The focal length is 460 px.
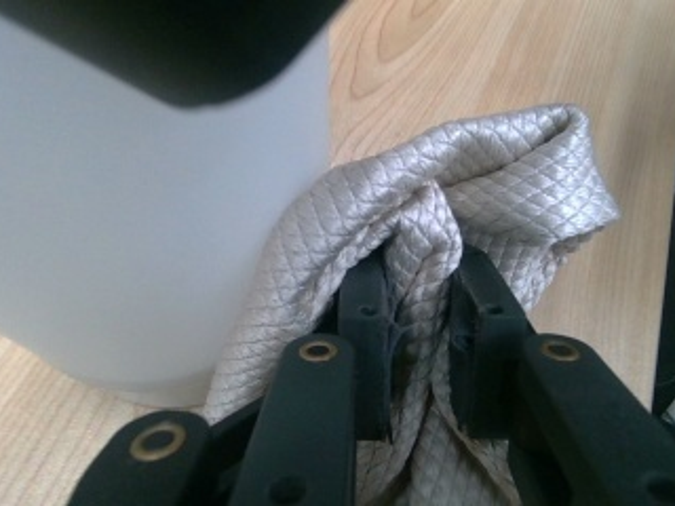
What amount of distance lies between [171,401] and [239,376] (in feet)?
0.158

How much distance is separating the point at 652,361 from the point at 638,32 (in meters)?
0.189

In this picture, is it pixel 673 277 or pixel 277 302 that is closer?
pixel 277 302

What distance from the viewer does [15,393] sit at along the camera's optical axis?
129 mm

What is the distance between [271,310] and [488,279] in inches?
1.61

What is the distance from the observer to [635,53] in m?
0.225

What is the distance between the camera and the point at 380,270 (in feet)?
0.292

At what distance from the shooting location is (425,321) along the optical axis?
0.089 metres

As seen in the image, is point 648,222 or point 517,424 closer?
point 517,424

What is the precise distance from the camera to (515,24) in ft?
0.755

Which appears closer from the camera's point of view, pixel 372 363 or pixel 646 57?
pixel 372 363

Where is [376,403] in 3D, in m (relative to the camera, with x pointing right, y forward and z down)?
(0.007, 0.078, 0.026)

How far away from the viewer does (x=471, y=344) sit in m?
0.078

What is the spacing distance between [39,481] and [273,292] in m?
0.088

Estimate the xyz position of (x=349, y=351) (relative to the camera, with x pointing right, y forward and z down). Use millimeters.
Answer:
(2, 71, 15)

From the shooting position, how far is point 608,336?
14.5cm

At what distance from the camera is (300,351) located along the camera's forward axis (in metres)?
0.072

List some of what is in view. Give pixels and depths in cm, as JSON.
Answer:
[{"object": "silvery quilted cloth", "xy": [507, 180], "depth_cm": 8.7}]
